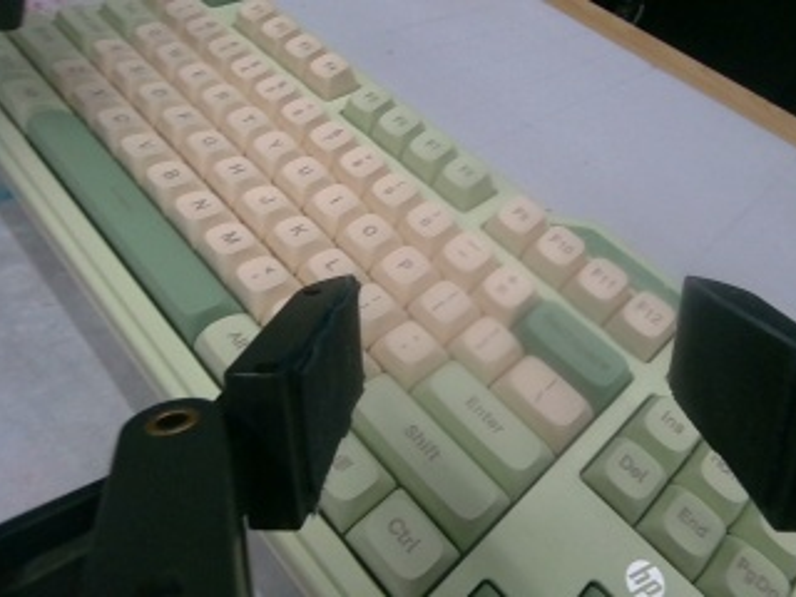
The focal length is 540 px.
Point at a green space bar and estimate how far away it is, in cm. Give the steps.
Pixel: (195, 302)
Opposite edges: (108, 238), (149, 202)
Apparent size = sqrt((149 - 108)^2 + (238 - 202)^2) = 55 px
Real size ≈ 1.7 cm
Depth = focal length * real size / apparent size = 540 * 1.7 / 55 = 16.7 cm
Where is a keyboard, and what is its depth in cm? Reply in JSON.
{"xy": [227, 172], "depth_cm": 19.2}
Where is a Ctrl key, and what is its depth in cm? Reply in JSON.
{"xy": [396, 541], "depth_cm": 12.6}
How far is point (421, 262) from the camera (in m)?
0.180
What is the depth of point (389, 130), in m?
0.216
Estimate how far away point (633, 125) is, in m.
0.332
